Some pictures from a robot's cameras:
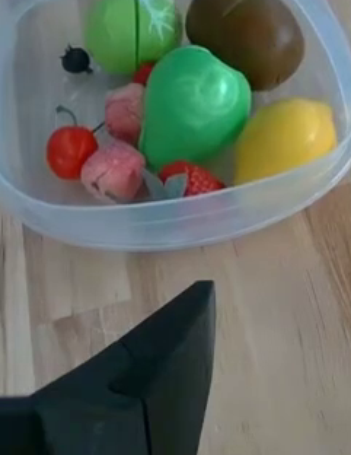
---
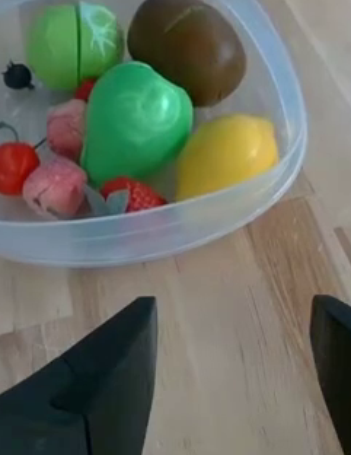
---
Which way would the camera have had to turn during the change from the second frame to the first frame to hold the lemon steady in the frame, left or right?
right

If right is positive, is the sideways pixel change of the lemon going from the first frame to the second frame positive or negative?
negative

